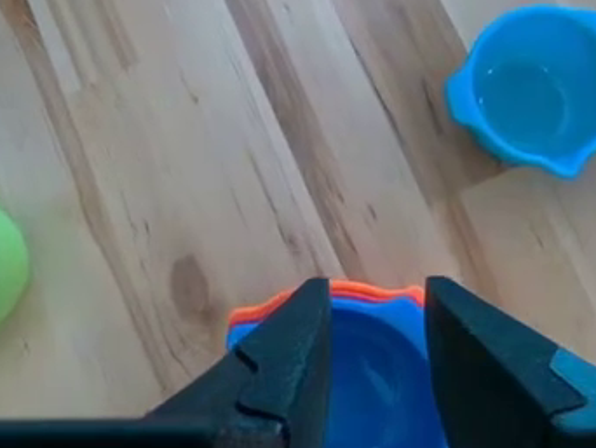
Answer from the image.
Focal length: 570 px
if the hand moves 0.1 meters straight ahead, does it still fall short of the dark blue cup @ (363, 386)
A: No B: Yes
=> A
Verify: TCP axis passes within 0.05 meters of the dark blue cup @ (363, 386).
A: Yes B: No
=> B
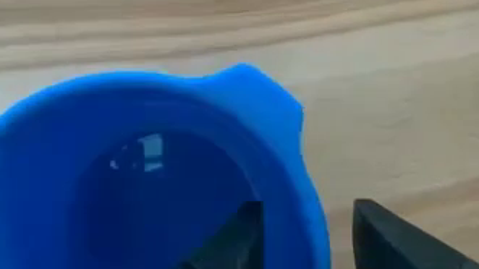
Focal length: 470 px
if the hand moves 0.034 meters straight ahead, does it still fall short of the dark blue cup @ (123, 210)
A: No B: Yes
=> A
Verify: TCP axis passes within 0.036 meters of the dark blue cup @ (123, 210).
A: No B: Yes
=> A
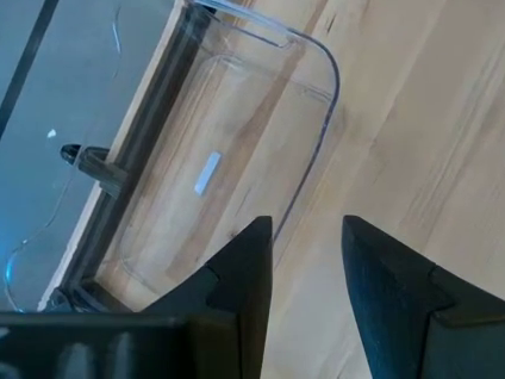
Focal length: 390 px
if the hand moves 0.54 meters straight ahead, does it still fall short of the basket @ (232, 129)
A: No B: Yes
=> A
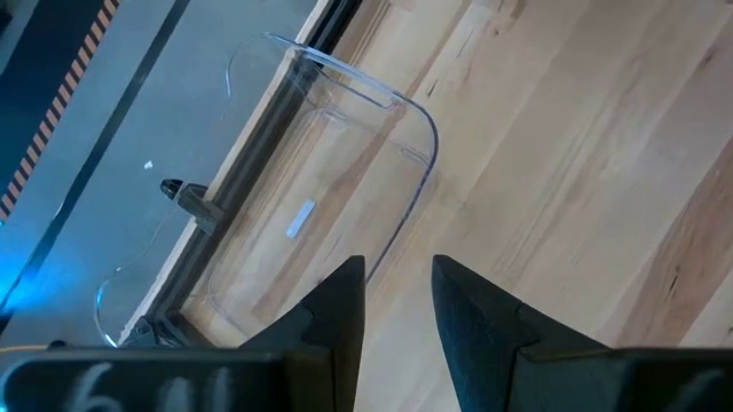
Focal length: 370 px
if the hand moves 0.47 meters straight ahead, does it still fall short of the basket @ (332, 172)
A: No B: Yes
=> A
